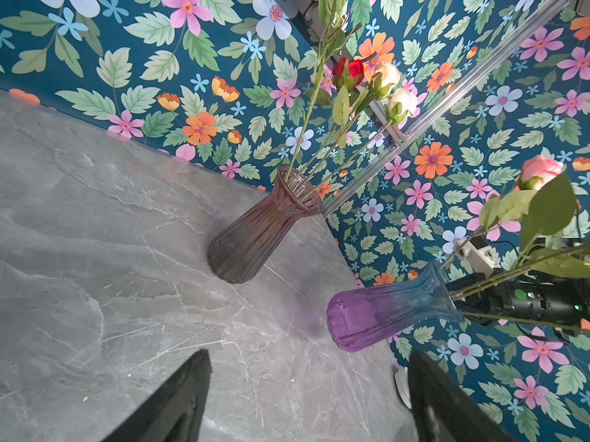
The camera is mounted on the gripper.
Question: How far does the hand need to go straight ahead to be even with the vase @ x=243, y=246 (millimeters)? A rough figure will do. Return JSON.
Answer: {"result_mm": 301}

Question: What lateral correction lines the TCP up with the vase @ x=243, y=246 (millimeters)? A rough figure will do. Return JSON. Use signs: + is right.
Answer: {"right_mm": -122}

